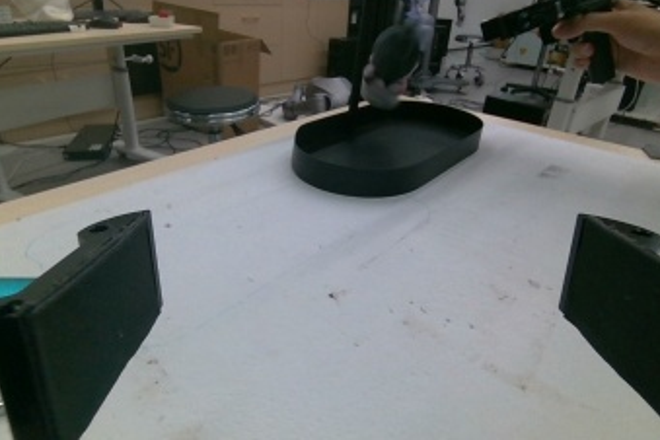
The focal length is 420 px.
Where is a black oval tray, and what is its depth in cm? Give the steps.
Pixel: (370, 152)
Opposite edges: (294, 148), (476, 148)
Apparent size = 476 − 294 = 182 px
Physical size ≈ 22.2 cm
Depth = focal length × physical size ÷ apparent size = 420 × 22.2 ÷ 182 = 51.2 cm
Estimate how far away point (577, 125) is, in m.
2.07
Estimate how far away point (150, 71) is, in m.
2.41
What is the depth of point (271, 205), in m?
0.39
